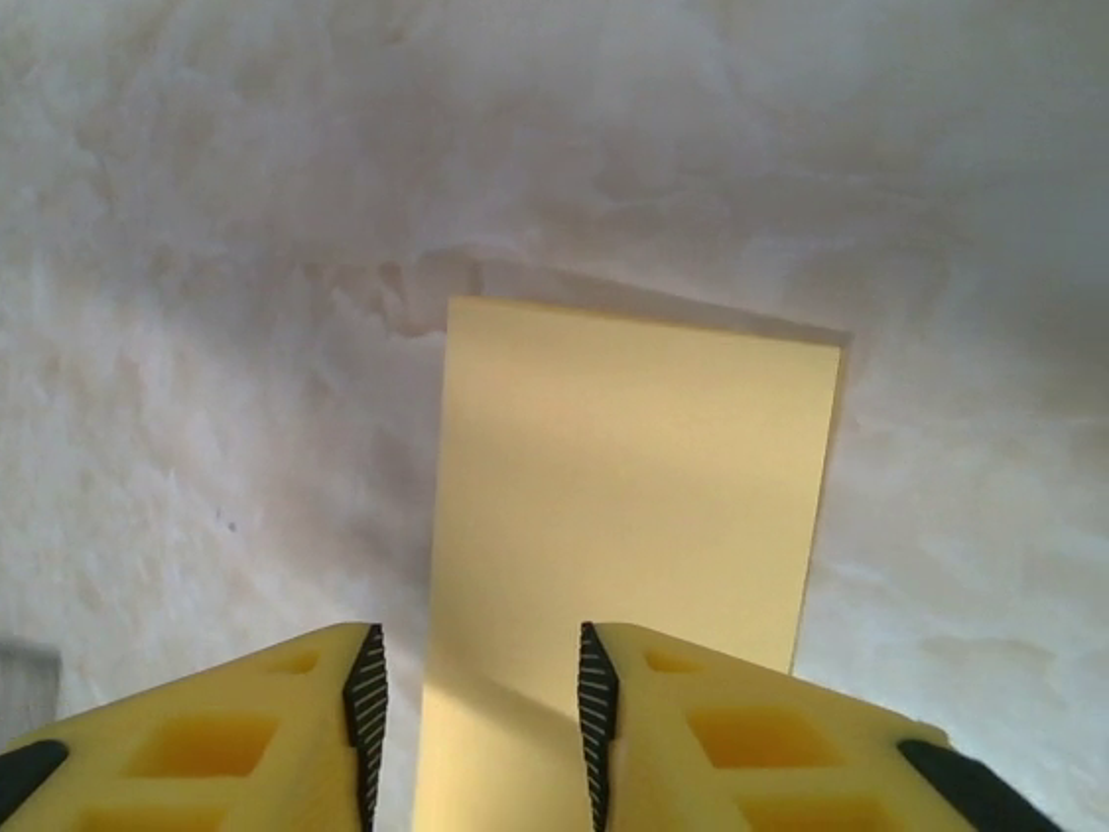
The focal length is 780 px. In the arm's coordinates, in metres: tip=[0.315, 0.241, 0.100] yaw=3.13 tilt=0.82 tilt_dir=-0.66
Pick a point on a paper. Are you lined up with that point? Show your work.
Paper: at (633, 466)
Going straight down, the gripper lands at: (761, 537)
Offset right in the image ≈ -0.029 m
Offset up in the image ≈ 0.014 m
Image right, in the arm's axes = (cos(yaw), sin(yaw)) = (cos(3.13), sin(3.13)) = (-1.000, 0.012)
Image up, in the arm's axes = (-sin(yaw), cos(yaw)) = (-0.012, -1.000)
Move = offset right × image right + offset up × image up = -0.029 × (-1.000, 0.012) + 0.014 × (-0.012, -1.000) = (0.029, -0.014) m
Target = tip + move = (0.315, 0.241) + (0.029, -0.014) = (0.344, 0.227) m
Distance to move = √(0.029² + (-0.014)²) = 0.032 m
Lined up (within 0.02 m)? 0.032 ≥ 0.02, so no
